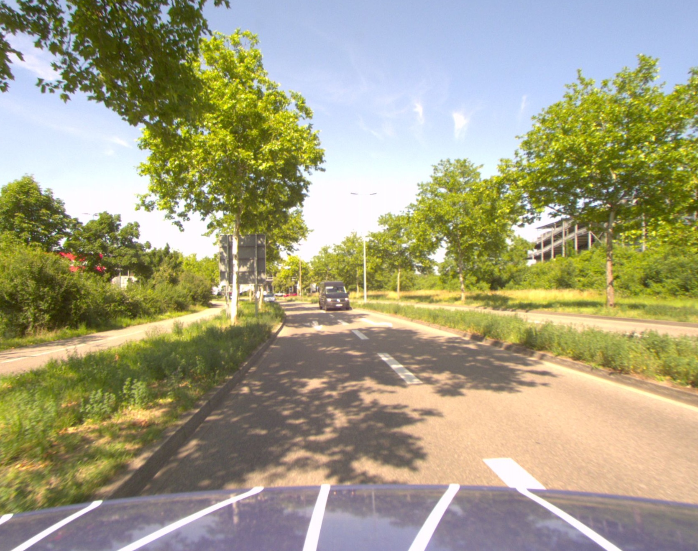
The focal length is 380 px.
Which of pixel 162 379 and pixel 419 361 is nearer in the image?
pixel 162 379

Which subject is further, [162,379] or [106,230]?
[106,230]

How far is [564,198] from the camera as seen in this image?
19904mm

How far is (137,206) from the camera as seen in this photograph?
53.2 feet

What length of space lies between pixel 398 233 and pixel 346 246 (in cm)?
1524

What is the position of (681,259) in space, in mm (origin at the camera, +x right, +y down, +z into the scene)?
(27635, -1198, 33680)

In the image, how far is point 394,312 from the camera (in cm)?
2189

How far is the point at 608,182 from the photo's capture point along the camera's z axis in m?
19.2

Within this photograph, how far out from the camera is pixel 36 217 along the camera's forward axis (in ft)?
78.1

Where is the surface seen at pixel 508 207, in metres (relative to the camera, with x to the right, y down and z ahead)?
(8.55, -3.62, 21.28)

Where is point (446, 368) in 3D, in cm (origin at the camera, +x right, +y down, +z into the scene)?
(204, 196, 803)

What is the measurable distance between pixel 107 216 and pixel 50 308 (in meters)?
21.9

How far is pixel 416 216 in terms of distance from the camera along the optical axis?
3383cm

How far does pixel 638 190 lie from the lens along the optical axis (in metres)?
20.5

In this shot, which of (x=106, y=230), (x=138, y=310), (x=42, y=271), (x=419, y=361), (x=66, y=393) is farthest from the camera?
(x=106, y=230)

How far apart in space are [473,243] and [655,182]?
1958 cm

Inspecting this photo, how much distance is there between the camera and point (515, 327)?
11.2 meters

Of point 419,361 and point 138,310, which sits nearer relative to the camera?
point 419,361

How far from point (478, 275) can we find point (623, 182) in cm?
4441

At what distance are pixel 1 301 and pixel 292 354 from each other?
40.2 ft

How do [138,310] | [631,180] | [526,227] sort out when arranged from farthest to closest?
[526,227] → [138,310] → [631,180]

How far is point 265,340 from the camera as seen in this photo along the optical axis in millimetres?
11392

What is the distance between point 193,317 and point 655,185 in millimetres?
27411
